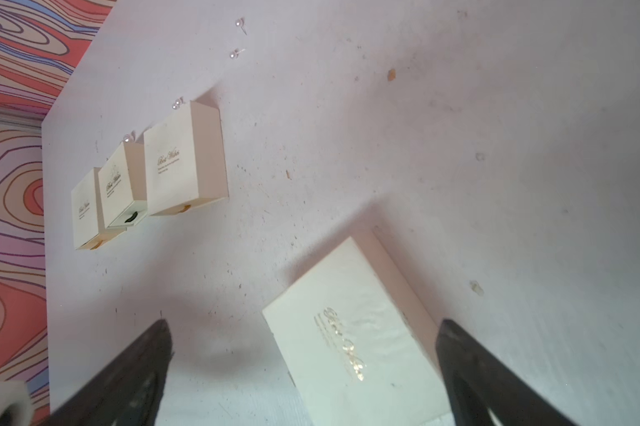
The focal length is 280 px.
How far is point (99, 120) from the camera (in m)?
0.495
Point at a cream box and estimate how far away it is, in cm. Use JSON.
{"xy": [123, 194], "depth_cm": 34.5}
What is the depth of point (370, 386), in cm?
16.0
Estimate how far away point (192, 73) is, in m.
0.345
